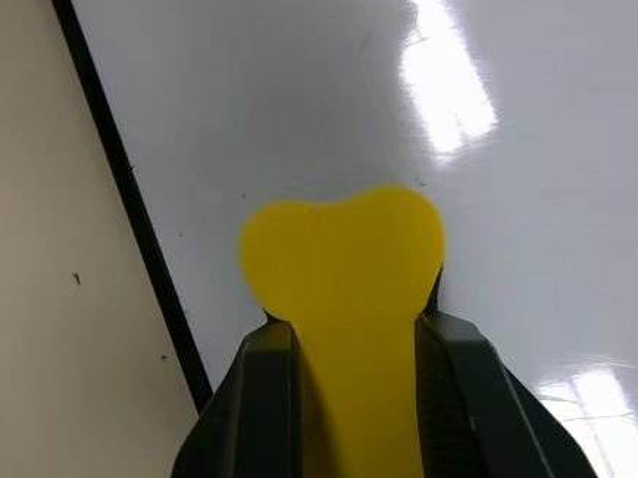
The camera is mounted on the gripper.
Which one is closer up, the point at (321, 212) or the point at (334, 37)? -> the point at (321, 212)
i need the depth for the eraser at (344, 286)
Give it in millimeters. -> 93 millimeters
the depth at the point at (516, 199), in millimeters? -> 123 millimeters
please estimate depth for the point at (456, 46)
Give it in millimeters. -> 129 millimeters
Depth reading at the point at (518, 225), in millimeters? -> 123 millimeters
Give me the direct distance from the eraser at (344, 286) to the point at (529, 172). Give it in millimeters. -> 55 millimeters
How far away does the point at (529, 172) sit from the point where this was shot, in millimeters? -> 124 millimeters
